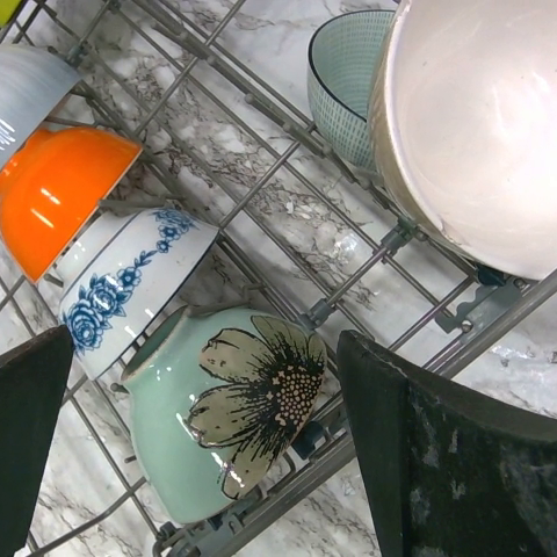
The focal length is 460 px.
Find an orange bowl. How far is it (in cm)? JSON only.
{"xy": [49, 188], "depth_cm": 26.3}
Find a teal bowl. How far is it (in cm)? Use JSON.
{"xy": [346, 46], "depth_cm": 25.3}
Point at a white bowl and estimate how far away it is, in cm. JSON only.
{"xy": [129, 261], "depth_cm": 23.0}
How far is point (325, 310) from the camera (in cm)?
27.6
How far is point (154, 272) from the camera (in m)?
0.227
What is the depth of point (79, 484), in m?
0.384
